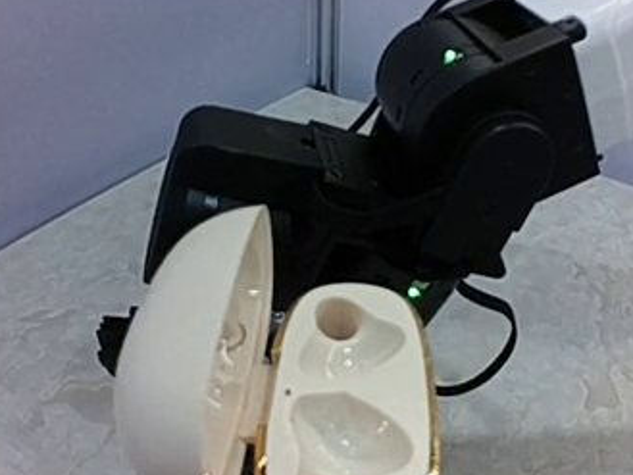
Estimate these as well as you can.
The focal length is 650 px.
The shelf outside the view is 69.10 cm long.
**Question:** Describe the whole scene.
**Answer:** An open white case with gold trim and two empty hollows is close to the camera. Behind it, a black robotic device with green lights and black cables rests on a pale, marbled surface. Plain light-coloured panels stand in the background.

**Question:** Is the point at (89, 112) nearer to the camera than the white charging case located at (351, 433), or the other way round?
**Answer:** Looks like the white charging case located at (351, 433).

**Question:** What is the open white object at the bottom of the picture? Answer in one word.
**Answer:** Case

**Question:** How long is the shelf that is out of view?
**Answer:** 69.10 cm

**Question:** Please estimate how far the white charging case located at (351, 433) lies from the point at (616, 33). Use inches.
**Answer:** ~7.0 in

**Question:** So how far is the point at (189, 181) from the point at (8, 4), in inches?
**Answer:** That's roughly 16.4 in.

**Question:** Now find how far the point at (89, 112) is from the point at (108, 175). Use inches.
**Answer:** Roughly 3.2 in in a straight line.

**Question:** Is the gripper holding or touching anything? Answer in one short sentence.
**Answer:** It looks like an open white earbud case is held close to the camera, but no gripper fingers can be clearly seen.

